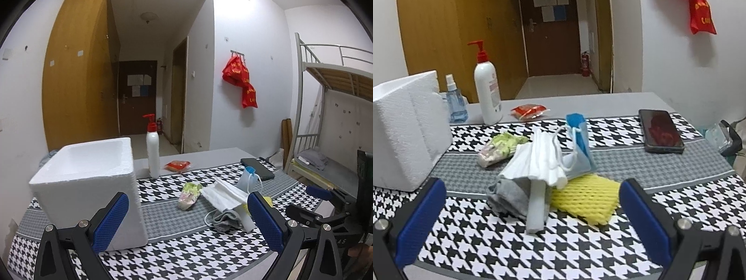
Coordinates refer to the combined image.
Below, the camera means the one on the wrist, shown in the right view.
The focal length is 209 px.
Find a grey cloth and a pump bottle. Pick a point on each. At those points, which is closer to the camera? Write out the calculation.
Grey cloth: pixel (511, 196), depth: about 22.6 cm
Pump bottle: pixel (488, 89), depth: about 46.4 cm
Compare the depths: 22.6 < 46.4
Closer: grey cloth
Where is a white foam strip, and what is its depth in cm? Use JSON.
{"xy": [537, 206], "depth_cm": 22.7}
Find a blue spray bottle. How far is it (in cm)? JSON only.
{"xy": [456, 102], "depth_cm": 52.2}
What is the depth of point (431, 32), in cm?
141.8
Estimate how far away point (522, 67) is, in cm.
357.2
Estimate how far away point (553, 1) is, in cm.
341.2
